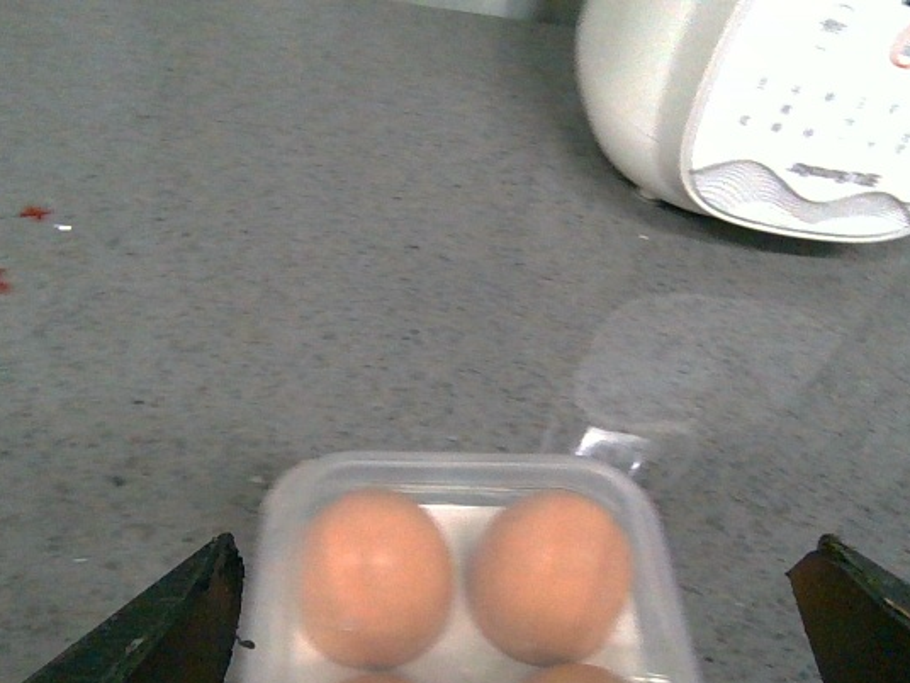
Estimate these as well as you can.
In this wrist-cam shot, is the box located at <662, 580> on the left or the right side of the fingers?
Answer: right
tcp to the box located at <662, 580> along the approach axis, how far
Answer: Around 2.4 in to go.
